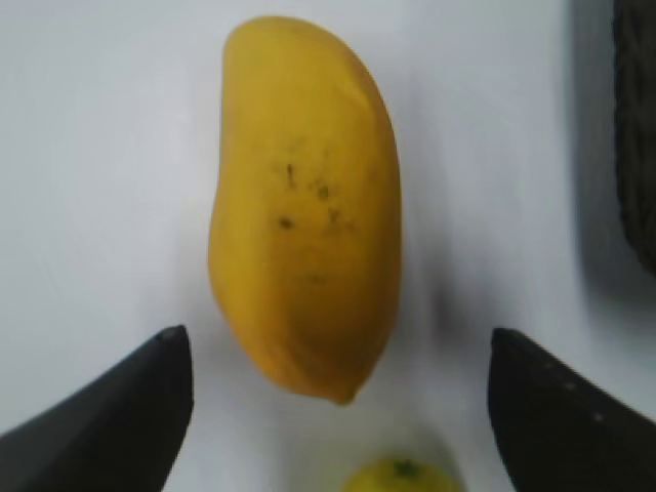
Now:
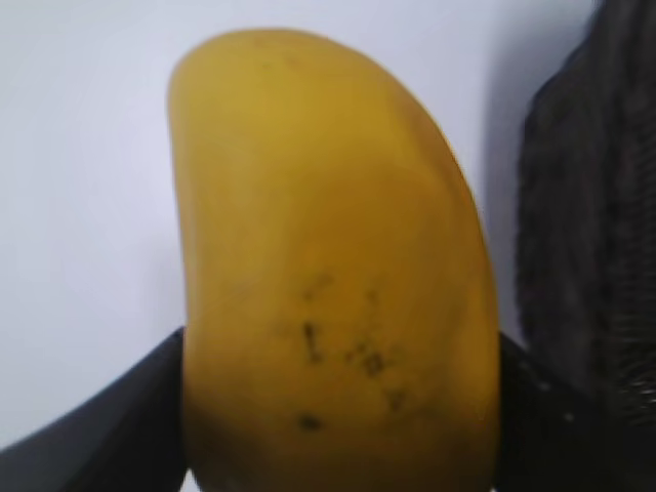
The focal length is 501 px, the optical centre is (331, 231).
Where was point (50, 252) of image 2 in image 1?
[43, 29]
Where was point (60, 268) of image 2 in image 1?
[56, 51]
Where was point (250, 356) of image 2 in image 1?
moved
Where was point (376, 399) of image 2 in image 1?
moved
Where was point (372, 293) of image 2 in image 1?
moved
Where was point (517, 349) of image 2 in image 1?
on the gripper
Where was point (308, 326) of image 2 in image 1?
moved
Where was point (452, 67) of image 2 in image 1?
out of view
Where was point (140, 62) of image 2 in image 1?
out of view
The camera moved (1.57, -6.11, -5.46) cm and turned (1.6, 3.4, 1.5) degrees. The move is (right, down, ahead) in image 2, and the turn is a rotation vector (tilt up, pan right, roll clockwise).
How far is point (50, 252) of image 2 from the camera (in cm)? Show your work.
Same point in image 1: (43, 29)
Lens distortion: small
Without the rotation = (43, 29) rotated by (-1.6, -3.4, -1.5) degrees = (0, 46)
Disparity in y = 46 - 252 = -206 px
Pixels from centre = 46 - 231 = -185 px
Depth = (focal length * move down - pixels from centre * move ahead) / disparity = (501 * (-6.11) - (-185) * (-5.46)) / (-206) = (-3061.11 - 1010.1) / (-206) = -4071.21 / (-206) = 19.8 cm
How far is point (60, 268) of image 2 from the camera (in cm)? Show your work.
Same point in image 1: (56, 51)
Lens distortion: small
Without the rotation = (56, 51) rotated by (-1.6, -3.4, -1.5) degrees = (14, 68)
Disparity in y = 68 - 268 = -200 px
Pixels from centre = 68 - 231 = -163 px
Depth = (focal length * move down - pixels from centre * move ahead) / disparity = (501 * (-6.11) - (-163) * (-5.46)) / (-200) = (-3061.11 - 889.98) / (-200) = -3951.09 / (-200) = 19.8 cm
